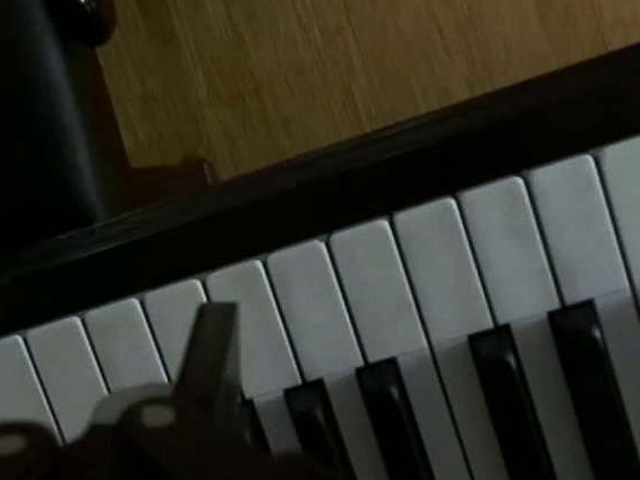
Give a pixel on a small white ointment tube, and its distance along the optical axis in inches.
Small white ointment tube not found.
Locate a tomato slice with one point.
Not found.
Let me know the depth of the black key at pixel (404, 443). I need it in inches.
11.6 inches.
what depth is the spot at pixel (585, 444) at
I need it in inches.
11.6 inches.
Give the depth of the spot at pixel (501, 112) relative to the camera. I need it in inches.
11.8 inches.
